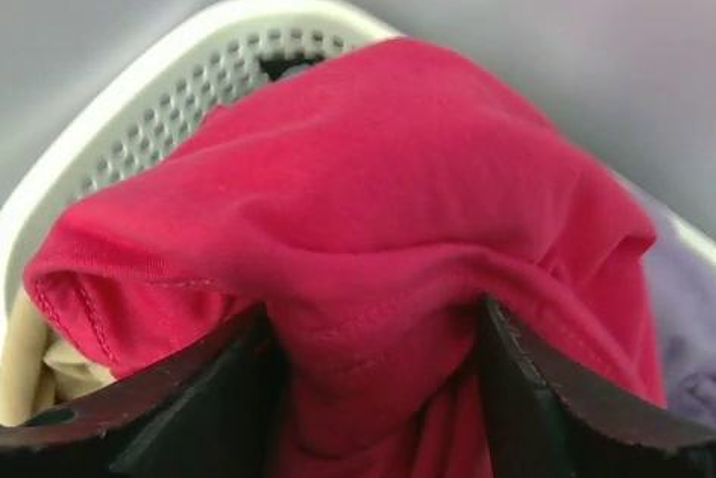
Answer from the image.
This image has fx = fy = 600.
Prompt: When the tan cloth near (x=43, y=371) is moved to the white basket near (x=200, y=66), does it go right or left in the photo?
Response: right

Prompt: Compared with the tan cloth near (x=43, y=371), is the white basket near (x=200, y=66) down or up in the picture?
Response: up

